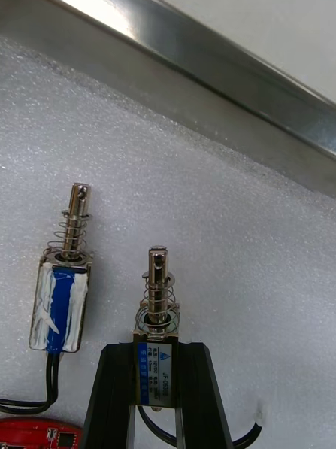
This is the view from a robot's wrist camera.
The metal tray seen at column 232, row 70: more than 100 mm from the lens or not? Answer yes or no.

No

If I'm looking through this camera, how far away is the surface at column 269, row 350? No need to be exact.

It's roughly 122 mm from the lens.

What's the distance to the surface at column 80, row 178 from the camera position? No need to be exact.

Close to 95 mm.

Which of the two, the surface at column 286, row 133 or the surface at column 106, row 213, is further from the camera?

Farther: the surface at column 106, row 213

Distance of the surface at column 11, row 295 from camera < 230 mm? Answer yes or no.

Yes

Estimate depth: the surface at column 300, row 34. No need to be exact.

It's roughly 98 mm from the lens.

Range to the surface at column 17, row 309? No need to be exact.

It's 103 mm away.

